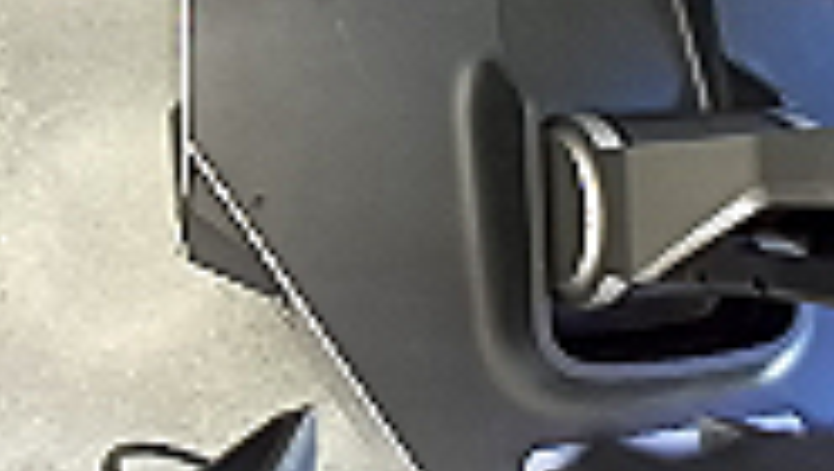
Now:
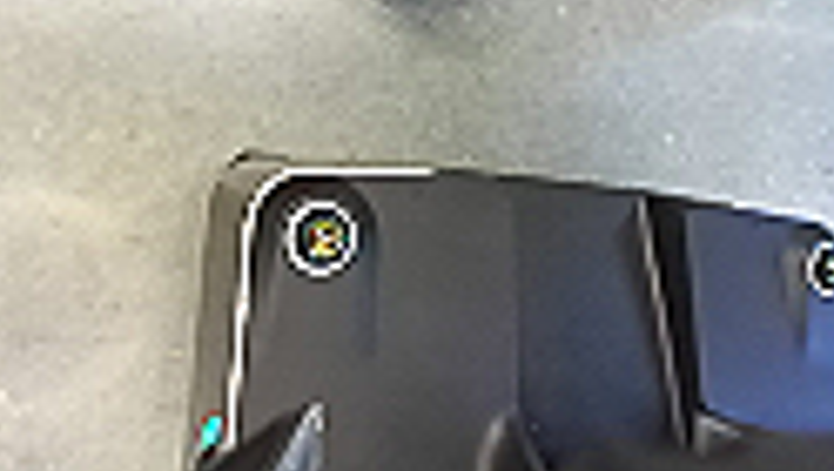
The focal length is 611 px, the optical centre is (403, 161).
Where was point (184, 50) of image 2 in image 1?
out of view
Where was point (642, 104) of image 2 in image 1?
out of view
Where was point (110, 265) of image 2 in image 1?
[106, 39]
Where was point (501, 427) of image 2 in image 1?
[481, 65]
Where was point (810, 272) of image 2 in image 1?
out of view
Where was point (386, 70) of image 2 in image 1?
out of view
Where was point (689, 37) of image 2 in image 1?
out of view
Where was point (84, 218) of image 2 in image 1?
out of view
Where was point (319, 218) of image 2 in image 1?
out of view
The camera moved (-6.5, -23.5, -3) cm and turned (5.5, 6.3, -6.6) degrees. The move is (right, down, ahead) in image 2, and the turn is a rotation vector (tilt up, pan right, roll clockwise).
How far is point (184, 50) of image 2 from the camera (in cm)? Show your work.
Match in image 1: out of view, so can't triangulate
Depth by eye ~ 73.3 cm
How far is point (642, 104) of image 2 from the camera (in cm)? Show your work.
Match in image 1: out of view, so can't triangulate
Depth by eye ~ 97.6 cm
